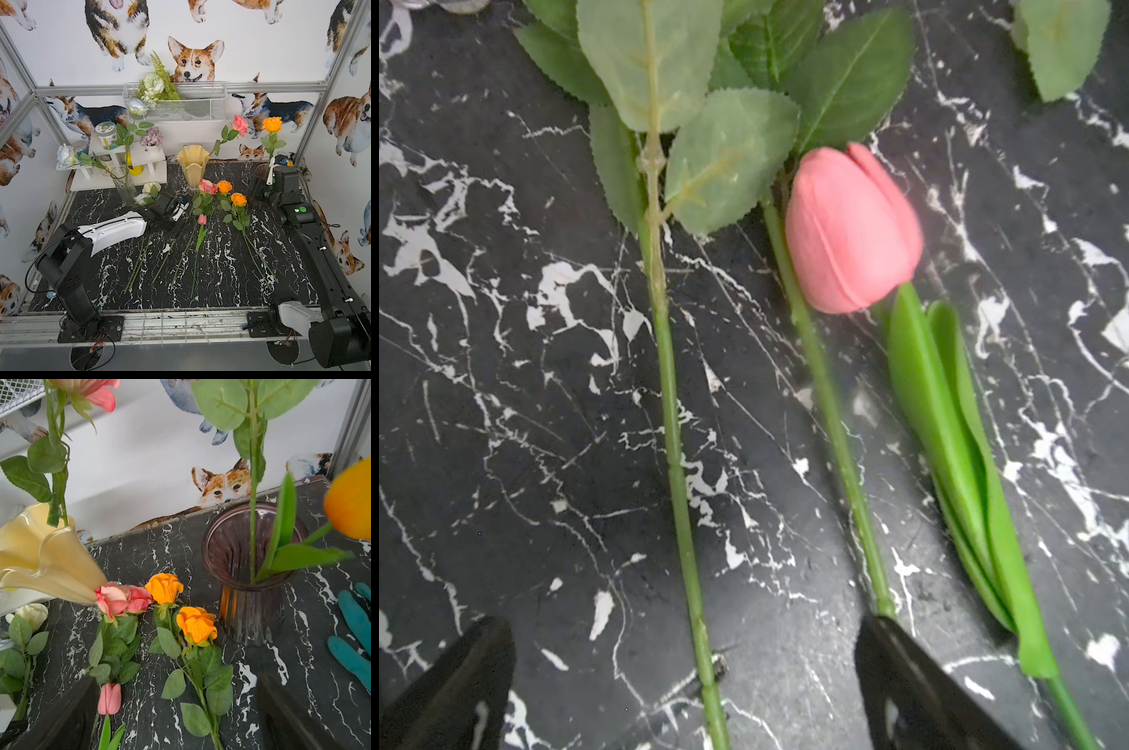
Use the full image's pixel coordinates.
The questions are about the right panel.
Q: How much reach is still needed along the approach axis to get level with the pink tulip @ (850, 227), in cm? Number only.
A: 6.6
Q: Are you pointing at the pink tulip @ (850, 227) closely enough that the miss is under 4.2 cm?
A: No.
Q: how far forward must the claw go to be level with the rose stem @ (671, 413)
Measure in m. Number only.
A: 0.066
